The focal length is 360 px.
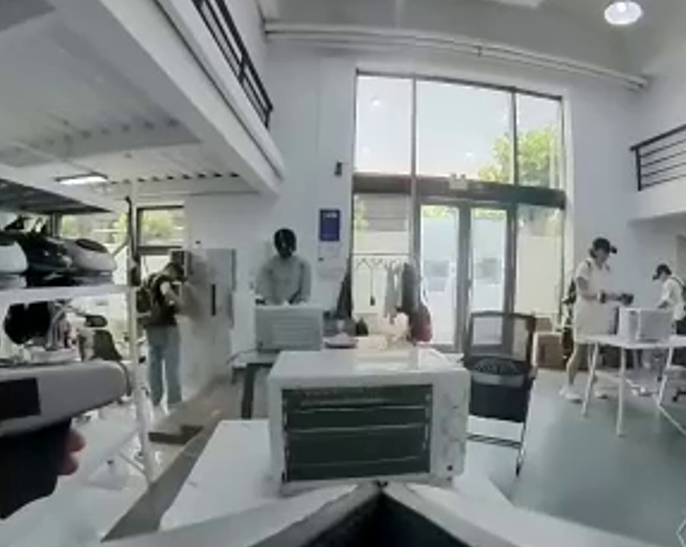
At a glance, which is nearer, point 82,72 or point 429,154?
point 82,72

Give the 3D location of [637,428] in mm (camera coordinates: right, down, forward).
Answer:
(2644, 1372, 2455)

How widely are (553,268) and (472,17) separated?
4.25 m

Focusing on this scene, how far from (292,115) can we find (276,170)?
1.01 meters

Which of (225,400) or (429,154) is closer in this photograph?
(225,400)

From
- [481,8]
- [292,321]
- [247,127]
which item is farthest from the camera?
[481,8]

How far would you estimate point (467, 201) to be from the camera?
5.45 metres

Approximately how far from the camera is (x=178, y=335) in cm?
428.0

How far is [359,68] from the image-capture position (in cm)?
543.8

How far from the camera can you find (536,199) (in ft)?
17.62

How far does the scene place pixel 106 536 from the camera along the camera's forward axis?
141.1 centimetres

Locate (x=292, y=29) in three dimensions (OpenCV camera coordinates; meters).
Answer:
(-0.809, -3.647, 4.972)

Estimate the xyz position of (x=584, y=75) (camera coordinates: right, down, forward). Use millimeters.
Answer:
(3886, -3420, 4905)

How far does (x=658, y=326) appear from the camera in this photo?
2386 mm

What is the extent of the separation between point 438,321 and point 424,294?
473 millimetres

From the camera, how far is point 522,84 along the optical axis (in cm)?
524.4

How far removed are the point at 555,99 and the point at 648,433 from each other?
18.032 ft

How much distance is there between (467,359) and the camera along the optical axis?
94.37 inches

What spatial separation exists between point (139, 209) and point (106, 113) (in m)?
2.83

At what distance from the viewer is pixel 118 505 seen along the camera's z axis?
5.623ft

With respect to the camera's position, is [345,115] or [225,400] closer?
[225,400]

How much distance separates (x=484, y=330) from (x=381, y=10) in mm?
5170

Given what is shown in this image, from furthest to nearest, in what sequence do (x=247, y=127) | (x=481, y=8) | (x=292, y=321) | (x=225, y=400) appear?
(x=481, y=8) → (x=225, y=400) → (x=247, y=127) → (x=292, y=321)
